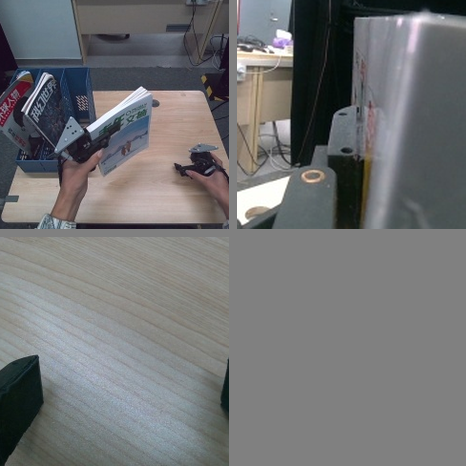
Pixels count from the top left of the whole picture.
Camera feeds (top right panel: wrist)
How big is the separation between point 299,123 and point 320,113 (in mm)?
135

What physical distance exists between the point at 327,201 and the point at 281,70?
5.814 feet

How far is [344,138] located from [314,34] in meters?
1.496

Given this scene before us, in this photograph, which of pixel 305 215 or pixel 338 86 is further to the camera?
pixel 338 86

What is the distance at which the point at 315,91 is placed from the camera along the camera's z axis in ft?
5.223

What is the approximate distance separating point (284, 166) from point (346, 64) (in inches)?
33.39

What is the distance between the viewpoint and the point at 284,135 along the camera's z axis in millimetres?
2185

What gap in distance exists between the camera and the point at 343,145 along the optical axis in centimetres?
9.4

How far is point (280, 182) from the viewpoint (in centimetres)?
63.6

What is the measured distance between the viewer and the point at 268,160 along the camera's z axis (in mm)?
2047

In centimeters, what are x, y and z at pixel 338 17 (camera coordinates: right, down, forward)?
(-7.0, -51.0, 153.4)

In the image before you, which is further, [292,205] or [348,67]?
[348,67]

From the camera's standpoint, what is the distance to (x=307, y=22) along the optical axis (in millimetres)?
1474

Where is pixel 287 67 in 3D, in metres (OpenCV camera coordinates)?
(-0.393, -0.287, 1.784)

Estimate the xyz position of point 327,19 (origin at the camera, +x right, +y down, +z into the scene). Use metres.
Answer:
(-0.123, -0.488, 1.489)

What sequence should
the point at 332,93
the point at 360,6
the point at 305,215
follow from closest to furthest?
the point at 305,215, the point at 360,6, the point at 332,93

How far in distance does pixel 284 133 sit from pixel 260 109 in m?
0.479

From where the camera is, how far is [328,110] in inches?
66.42

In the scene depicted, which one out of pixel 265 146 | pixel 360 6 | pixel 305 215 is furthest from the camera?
pixel 265 146

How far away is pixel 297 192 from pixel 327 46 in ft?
4.971

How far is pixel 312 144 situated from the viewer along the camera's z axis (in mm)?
1698

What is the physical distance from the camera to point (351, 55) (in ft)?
5.423

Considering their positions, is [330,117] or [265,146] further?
[265,146]
